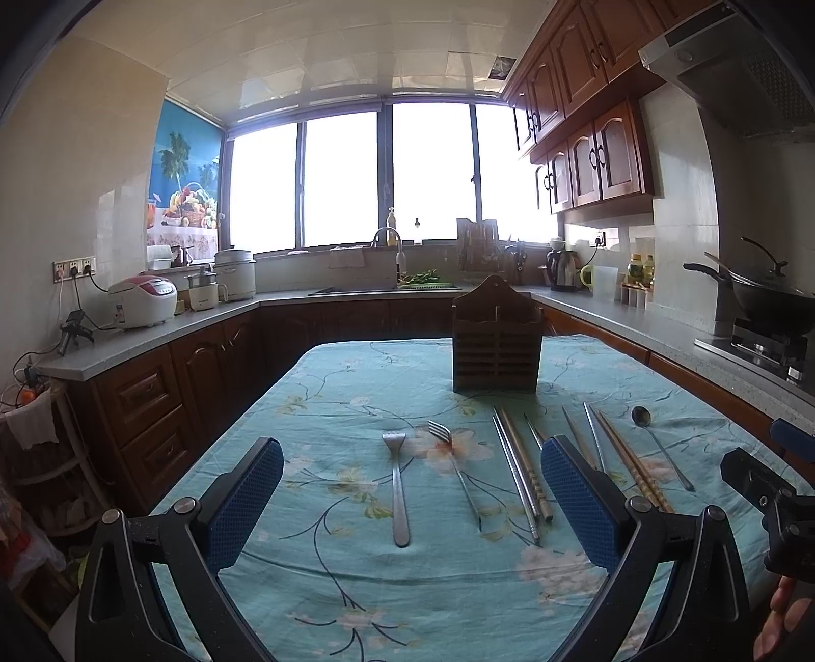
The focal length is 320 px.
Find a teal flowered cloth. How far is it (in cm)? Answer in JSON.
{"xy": [357, 387], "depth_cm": 47.8}
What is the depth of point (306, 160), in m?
2.07
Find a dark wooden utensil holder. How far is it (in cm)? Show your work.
Location: (495, 348)
Edges: (452, 334), (543, 333)
Span in the image = √((543 − 452)² + (334 − 333)²) = 91 px
Physical span ≈ 13.4 cm
Depth = focal length × physical span ÷ span in the image = 320 × 13.4 ÷ 91 = 47.1 cm
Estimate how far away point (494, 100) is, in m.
1.74
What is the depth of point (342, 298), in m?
1.51
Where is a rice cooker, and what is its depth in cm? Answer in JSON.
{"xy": [143, 300], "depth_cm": 93.6}
